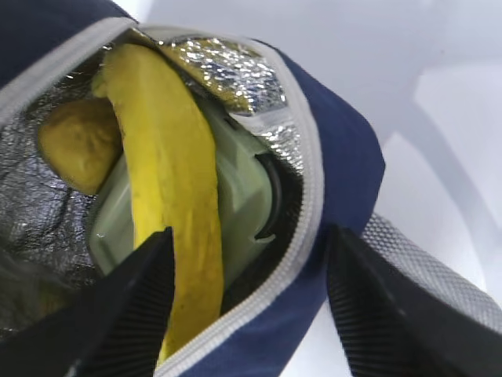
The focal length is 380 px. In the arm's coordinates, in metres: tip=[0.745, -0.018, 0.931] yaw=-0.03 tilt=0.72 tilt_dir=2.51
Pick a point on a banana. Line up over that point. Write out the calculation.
Banana: at (169, 196)
Where the gripper would land: (371, 209)
Gap right in the picture ≈ -0.056 m
Gap up in the picture ≈ 0.013 m
Picture right, in the arm's axes = (cos(yaw), sin(yaw)) = (cos(-0.03), sin(-0.03)) = (1.000, -0.030)
Picture up, in the arm's axes = (-sin(yaw), cos(yaw)) = (0.030, 1.000)
Move = gap right * picture right + gap up * picture up = -0.056 * (1.000, -0.030) + 0.013 * (0.030, 1.000) = (-0.056, 0.015) m
Target = tip + move = (0.745, -0.018) + (-0.056, 0.015) = (0.689, -0.003) m
Distance to move = sqrt((-0.056)^2 + 0.015^2) = 0.058 m
Lined up before moving (within 0.02 m)? 0.058 >= 0.02, so no
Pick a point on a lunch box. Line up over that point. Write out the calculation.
Lunch box: at (239, 193)
Where the gripper would land: (371, 209)
Gap right in the picture ≈ -0.044 m
Gap up in the picture ≈ 0.013 m
Picture right, in the arm's axes = (cos(yaw), sin(yaw)) = (cos(-0.03), sin(-0.03)) = (1.000, -0.030)
Picture up, in the arm's axes = (-sin(yaw), cos(yaw)) = (0.030, 1.000)
Move = gap right * picture right + gap up * picture up = -0.044 * (1.000, -0.030) + 0.013 * (0.030, 1.000) = (-0.044, 0.014) m
Target = tip + move = (0.745, -0.018) + (-0.044, 0.014) = (0.701, -0.004) m
Distance to move = sqrt((-0.044)^2 + 0.014^2) = 0.046 m
Lined up before moving (within 0.02 m)? 0.046 >= 0.02, so no
